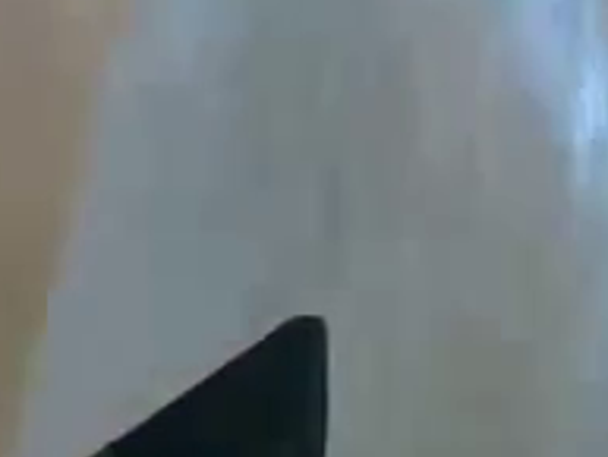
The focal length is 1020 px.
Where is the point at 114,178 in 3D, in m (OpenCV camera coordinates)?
(-0.038, -0.011, 0.218)

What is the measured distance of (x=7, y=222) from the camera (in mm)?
215

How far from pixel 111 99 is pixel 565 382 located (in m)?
0.112

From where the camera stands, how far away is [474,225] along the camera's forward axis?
21.5 cm

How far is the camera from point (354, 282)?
211 millimetres

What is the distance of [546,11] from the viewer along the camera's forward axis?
0.234 meters

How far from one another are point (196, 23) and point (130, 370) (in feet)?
0.257

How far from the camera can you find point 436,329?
0.682 ft

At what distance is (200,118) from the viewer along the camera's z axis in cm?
22.3

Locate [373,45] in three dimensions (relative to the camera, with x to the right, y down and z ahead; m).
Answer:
(0.016, -0.041, 0.230)

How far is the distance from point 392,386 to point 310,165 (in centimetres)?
5.0

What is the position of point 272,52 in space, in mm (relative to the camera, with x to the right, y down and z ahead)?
(-6, -39, 229)

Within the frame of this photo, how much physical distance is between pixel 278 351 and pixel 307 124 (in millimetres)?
130

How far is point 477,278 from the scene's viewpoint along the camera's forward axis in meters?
0.212

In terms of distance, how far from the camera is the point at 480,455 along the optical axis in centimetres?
19.9

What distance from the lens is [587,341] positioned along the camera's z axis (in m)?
0.207
